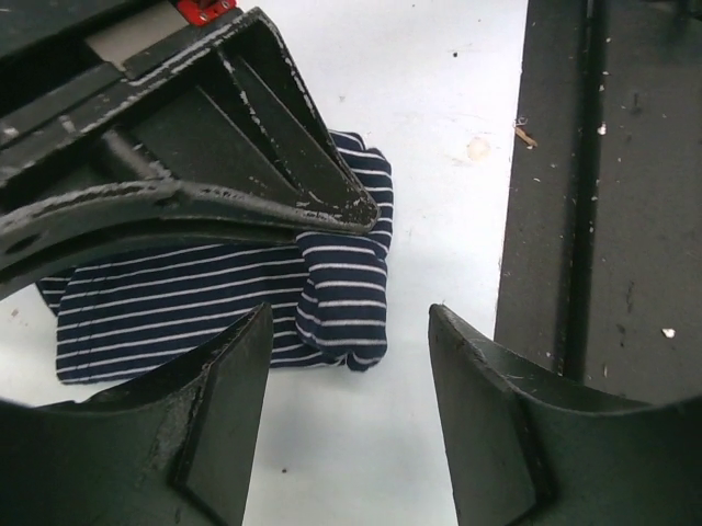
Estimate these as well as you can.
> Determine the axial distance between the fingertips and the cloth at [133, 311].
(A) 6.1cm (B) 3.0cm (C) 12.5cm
B
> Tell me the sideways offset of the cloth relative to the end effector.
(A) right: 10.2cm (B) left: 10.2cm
B
